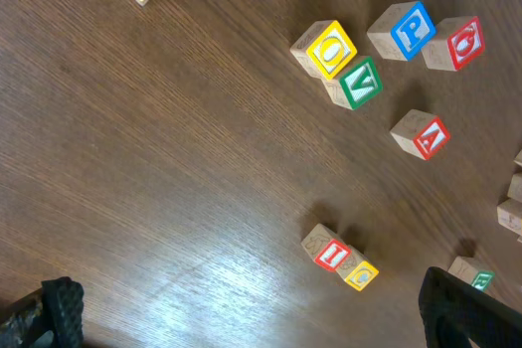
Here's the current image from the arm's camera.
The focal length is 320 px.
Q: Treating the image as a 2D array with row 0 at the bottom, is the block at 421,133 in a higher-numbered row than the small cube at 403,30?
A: no
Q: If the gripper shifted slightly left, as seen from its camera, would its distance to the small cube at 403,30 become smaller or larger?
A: larger
